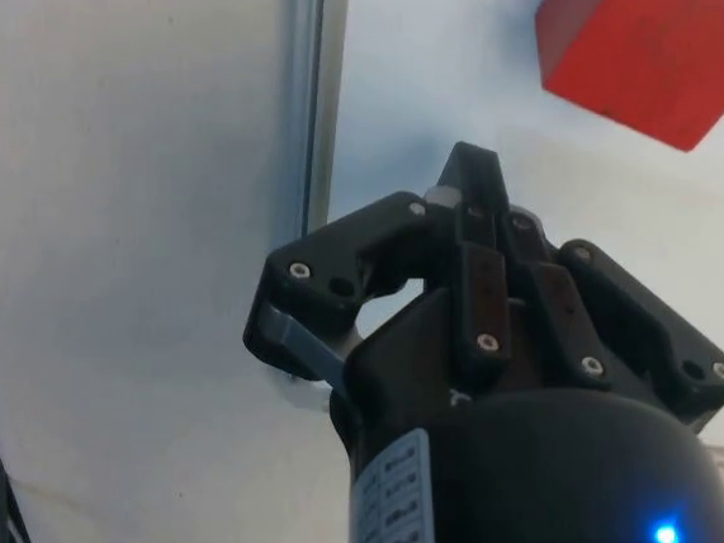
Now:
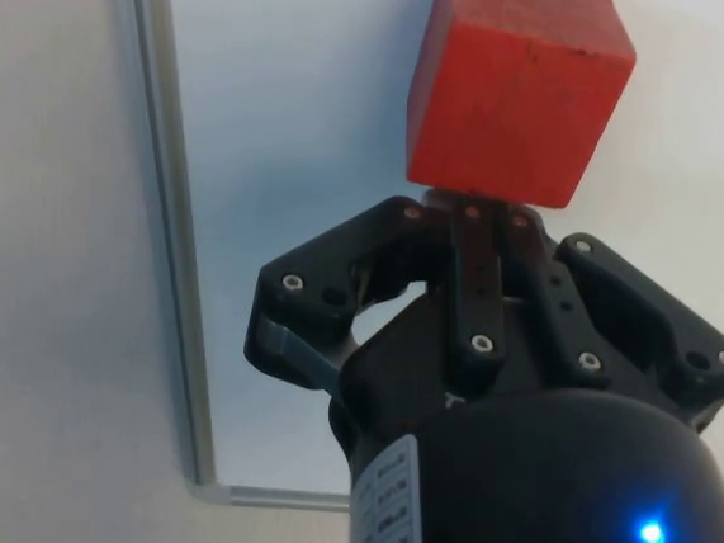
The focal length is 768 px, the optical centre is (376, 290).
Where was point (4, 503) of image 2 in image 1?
[71, 393]
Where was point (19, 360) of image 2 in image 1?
[112, 218]
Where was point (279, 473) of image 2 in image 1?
hidden
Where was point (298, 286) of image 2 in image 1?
moved
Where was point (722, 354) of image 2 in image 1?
moved
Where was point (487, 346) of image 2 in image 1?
moved
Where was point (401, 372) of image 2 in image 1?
moved
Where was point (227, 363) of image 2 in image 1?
hidden
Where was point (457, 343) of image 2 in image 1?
moved
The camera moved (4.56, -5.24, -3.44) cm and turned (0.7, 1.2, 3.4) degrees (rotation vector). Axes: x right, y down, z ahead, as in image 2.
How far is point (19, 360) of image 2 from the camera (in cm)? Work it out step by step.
Match in image 1: (112, 218)
Lens distortion: small
With the camera's turn undone = (112, 218) rotated by (-0.7, -1.2, -3.4) degrees = (91, 243)
Disparity in y = 243 - 360 = -117 px
Pixels from centre = 243 - 290 = -47 px
Depth = (focal length * move down - pixels from centre * move ahead) / disparity = (768 * (-5.24) - (-47) * (-3.44)) / (-117) = (-4024.32 - 161.68) / (-117) = -4186 / (-117) = 35.8 cm
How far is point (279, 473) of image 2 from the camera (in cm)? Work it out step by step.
Match in image 1: hidden, so can't triangulate
Depth: about 41.8 cm
